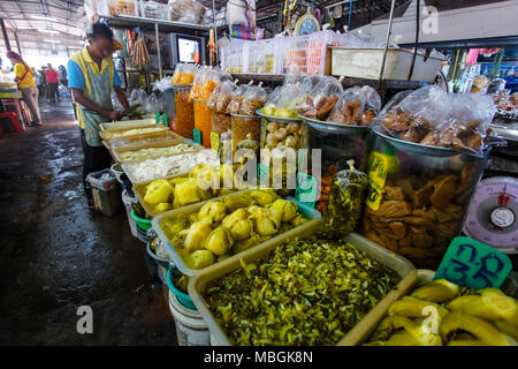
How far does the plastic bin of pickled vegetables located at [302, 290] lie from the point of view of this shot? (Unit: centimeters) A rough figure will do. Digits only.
75
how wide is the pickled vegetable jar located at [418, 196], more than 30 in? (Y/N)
N
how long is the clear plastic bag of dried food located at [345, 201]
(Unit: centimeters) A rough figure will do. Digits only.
22
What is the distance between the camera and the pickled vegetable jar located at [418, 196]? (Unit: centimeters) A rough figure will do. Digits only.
78
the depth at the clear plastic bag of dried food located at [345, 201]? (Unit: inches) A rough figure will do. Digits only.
34
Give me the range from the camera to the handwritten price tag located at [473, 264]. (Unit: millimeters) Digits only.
730
